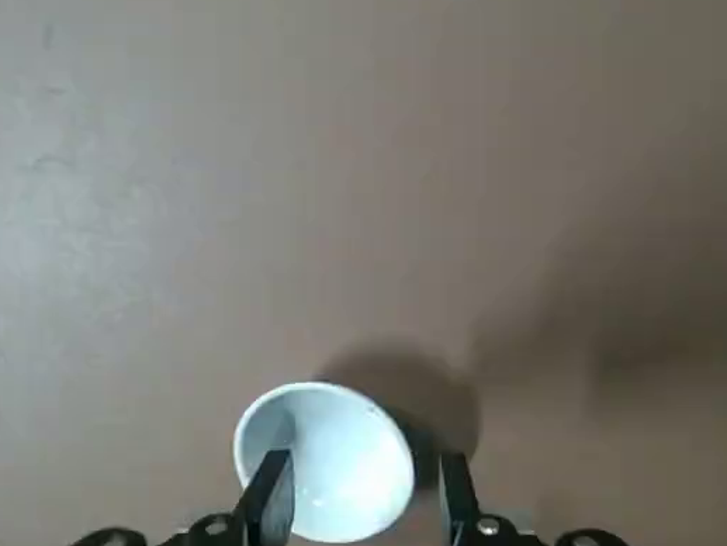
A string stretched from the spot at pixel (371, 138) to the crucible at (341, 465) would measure 122mm.
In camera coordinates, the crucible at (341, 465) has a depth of 209mm.
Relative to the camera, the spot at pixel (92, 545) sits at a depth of 102mm.
